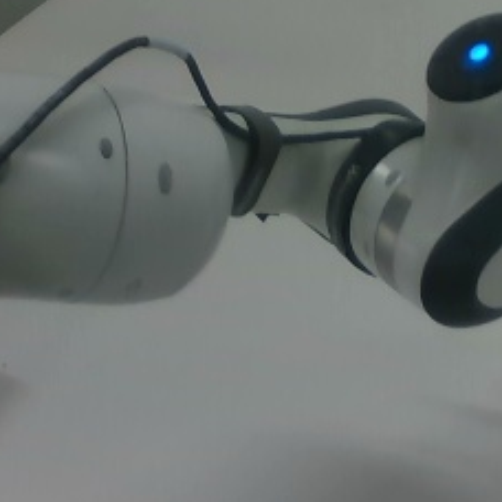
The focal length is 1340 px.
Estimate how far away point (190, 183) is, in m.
0.625
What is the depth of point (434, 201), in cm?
75.6
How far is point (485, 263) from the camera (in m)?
0.747
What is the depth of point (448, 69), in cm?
75.8
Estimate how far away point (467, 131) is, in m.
0.745
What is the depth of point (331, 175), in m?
0.824
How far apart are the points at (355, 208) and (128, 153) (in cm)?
22.6
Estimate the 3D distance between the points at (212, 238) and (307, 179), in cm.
19.0
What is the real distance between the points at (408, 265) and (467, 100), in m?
0.101
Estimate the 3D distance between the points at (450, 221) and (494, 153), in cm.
4.5
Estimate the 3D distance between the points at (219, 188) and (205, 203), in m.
0.013
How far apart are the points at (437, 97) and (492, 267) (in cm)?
10.0
